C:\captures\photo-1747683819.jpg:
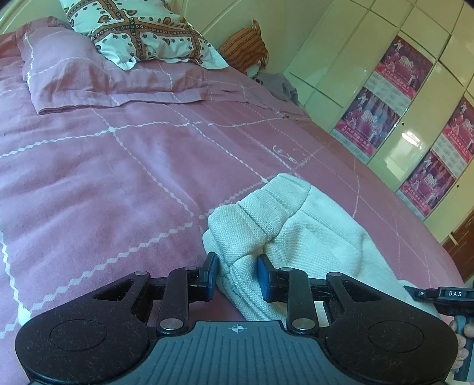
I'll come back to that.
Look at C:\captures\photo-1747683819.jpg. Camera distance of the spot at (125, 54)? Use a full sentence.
The estimated depth of the spot at (125, 54) from the camera is 0.325 m.

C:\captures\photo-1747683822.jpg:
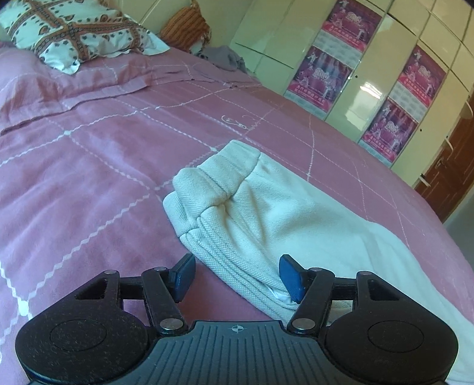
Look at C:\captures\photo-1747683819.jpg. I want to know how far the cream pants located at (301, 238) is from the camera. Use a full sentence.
Measured from the camera, the cream pants located at (301, 238) are 0.165 m away.

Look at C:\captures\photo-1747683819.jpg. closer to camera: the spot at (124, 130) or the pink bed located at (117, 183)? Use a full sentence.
Of the spot at (124, 130) and the pink bed located at (117, 183), nearest the camera position is the pink bed located at (117, 183).

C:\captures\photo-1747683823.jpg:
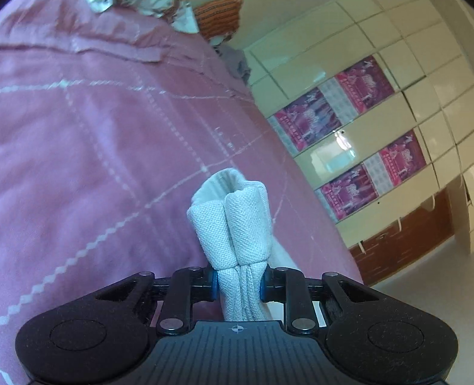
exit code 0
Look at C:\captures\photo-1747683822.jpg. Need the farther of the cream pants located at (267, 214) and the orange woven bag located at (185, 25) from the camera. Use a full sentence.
Of the cream pants located at (267, 214) and the orange woven bag located at (185, 25), the one farther from the camera is the orange woven bag.

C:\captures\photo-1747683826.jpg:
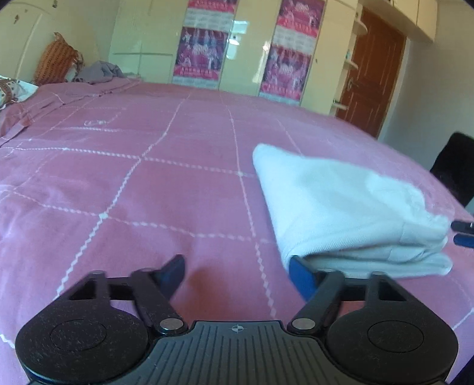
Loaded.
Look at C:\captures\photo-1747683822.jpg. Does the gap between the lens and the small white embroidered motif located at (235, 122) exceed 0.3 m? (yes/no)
Yes.

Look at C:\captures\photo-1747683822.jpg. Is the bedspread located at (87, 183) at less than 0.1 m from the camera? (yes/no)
No.

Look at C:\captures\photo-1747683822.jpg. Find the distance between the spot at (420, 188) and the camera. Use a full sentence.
The z-distance from the camera to the spot at (420, 188) is 2.091 m.

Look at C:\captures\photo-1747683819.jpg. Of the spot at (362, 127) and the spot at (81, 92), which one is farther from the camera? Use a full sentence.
Of the spot at (81, 92) and the spot at (362, 127), the one sitting further away is the spot at (362, 127).

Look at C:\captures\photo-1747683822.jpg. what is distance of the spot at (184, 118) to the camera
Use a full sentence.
From the lens, the spot at (184, 118) is about 0.381 m away.

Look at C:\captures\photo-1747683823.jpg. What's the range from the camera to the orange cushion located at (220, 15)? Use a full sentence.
From the lens, the orange cushion located at (220, 15) is about 0.723 m away.

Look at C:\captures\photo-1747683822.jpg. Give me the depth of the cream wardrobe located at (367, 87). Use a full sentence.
The cream wardrobe located at (367, 87) has a depth from the camera of 1.510 m.

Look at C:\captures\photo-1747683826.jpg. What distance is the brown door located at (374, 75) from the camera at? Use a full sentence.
The camera sees the brown door located at (374, 75) at a depth of 2.279 m.

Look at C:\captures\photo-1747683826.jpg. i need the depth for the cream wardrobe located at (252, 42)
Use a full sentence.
In camera coordinates, the cream wardrobe located at (252, 42) has a depth of 1.622 m.

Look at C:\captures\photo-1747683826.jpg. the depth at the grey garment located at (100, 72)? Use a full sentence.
In camera coordinates, the grey garment located at (100, 72) has a depth of 0.936 m.

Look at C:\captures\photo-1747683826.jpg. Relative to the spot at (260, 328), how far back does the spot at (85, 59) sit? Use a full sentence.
How much farther the spot at (85, 59) is than the spot at (260, 328) from the camera: 1.013 m.

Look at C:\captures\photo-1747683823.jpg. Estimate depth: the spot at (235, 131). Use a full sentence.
The z-distance from the camera to the spot at (235, 131) is 0.405 m.

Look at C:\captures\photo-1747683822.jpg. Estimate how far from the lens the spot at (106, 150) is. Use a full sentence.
From the lens, the spot at (106, 150) is about 0.221 m away.

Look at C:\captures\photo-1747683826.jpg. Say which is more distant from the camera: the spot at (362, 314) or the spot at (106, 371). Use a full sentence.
For the spot at (362, 314) versus the spot at (106, 371), the deeper object is the spot at (362, 314).

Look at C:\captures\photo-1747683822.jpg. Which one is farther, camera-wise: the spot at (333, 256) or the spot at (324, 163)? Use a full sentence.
For the spot at (333, 256) versus the spot at (324, 163), the deeper object is the spot at (324, 163).

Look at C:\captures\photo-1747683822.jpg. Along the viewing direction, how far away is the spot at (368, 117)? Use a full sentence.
The photo places the spot at (368, 117) at a depth of 1.625 m.

